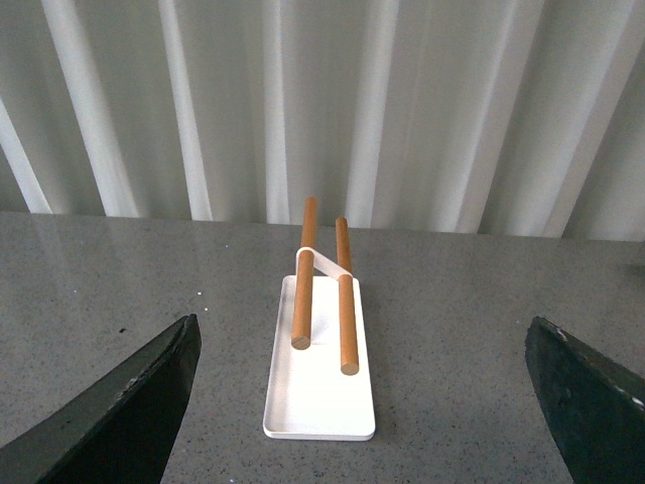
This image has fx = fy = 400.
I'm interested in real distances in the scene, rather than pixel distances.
* **straight-line distance the point at [466, 323] to the point at [438, 90]:** 36 centimetres
* **the point at [37, 63] depth:** 62 centimetres
* **farther object (the point at [546, 278] | the point at [466, 323]):** The point at [546, 278]
* **the point at [438, 90] depth estimate:** 63 centimetres
* **depth to the point at [439, 195]:** 72 centimetres
* **distance the point at [546, 278] to the point at [576, 320]:** 9 centimetres
* **distance from camera to the point at [576, 320]:** 54 centimetres
